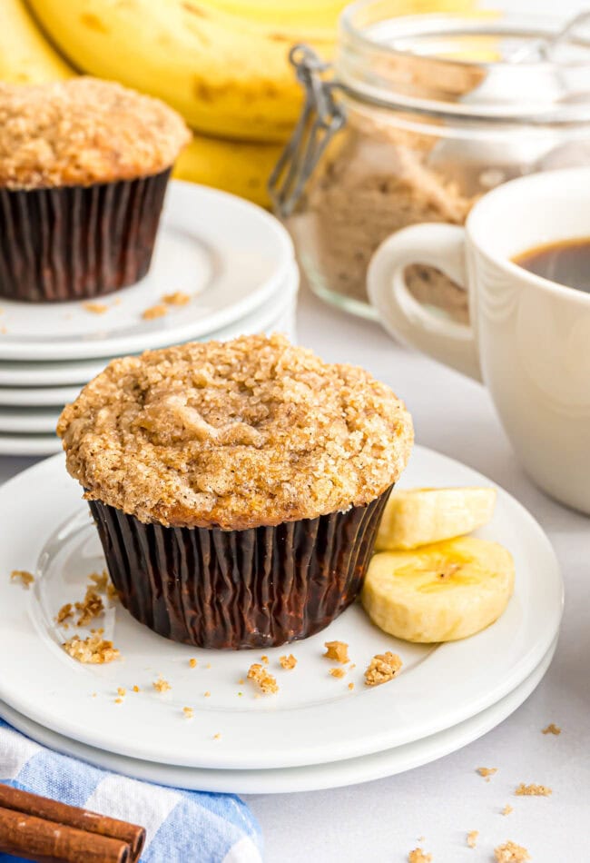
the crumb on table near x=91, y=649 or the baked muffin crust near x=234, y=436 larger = The baked muffin crust
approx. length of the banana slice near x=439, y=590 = 3.3 centimeters
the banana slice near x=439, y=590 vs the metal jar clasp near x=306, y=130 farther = The metal jar clasp
